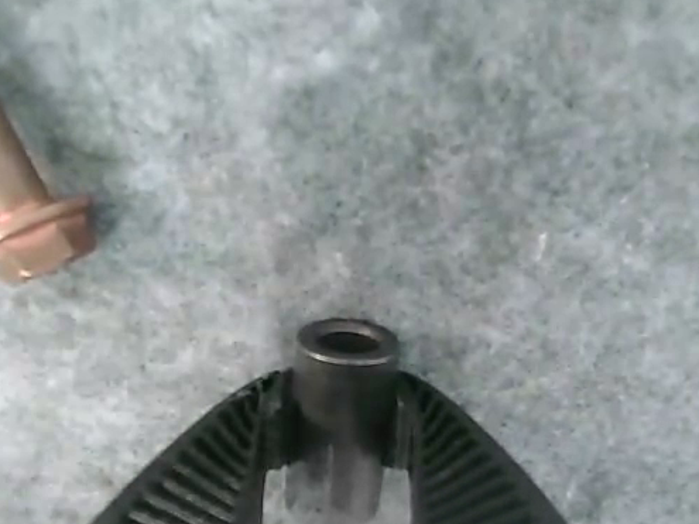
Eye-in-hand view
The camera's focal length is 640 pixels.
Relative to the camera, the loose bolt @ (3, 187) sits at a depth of 10 cm.
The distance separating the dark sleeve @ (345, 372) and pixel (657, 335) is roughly 6 cm.
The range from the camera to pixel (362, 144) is 11 cm.
